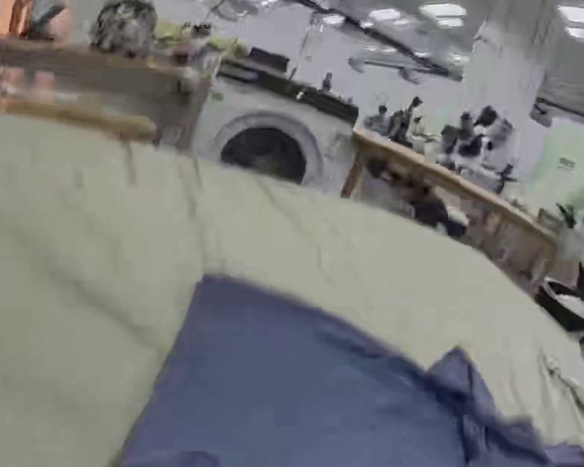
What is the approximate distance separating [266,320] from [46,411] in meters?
0.244

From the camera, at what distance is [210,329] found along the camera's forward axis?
1.262ft

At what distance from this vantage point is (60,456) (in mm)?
202

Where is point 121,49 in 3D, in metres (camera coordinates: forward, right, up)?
(1.514, -0.623, 0.755)

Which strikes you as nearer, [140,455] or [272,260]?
[140,455]

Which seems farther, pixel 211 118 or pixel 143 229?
pixel 211 118

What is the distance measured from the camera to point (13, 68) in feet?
4.430

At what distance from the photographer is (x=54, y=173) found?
1.903 feet

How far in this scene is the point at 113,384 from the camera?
0.904 ft

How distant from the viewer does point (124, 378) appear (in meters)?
0.286

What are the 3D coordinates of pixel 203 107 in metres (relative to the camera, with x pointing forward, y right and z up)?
(1.507, -0.302, 0.465)

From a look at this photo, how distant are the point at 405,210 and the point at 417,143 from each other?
2.491 metres

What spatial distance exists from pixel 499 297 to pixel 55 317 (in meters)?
0.999

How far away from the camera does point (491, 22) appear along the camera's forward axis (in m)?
6.202

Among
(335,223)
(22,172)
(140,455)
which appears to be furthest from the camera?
(335,223)

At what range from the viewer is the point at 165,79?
1510 millimetres

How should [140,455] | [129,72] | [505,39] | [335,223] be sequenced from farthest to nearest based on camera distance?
[505,39] → [129,72] → [335,223] → [140,455]

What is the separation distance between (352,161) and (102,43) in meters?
1.130

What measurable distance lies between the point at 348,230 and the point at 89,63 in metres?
1.157

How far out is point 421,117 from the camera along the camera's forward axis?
6.901 m

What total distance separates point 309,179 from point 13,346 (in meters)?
1.557

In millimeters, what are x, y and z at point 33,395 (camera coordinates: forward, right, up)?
(230, -169, -106)

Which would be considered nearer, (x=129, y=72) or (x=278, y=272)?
(x=278, y=272)
